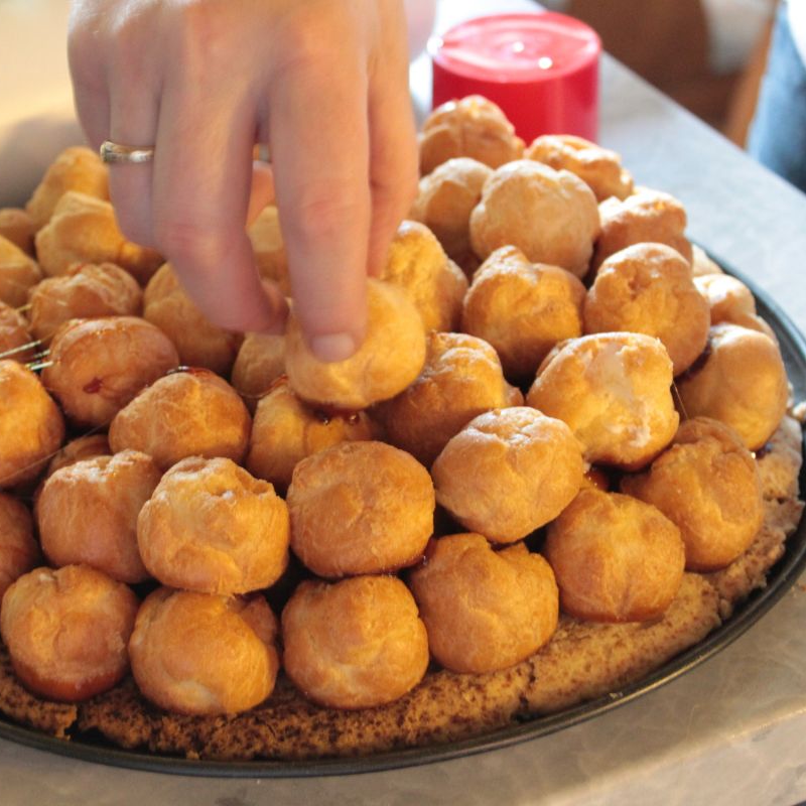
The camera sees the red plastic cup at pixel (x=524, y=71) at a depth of 70.6 centimeters.
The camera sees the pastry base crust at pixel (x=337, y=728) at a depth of 46.0 centimeters.
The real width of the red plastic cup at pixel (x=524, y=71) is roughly 4.9 centimeters.
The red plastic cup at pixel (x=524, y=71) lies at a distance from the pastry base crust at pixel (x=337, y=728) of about 33.6 centimeters.
